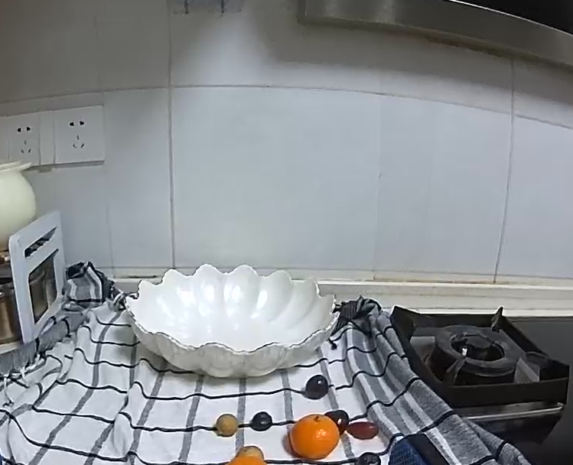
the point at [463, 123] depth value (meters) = 0.758
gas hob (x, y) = [480, 356]
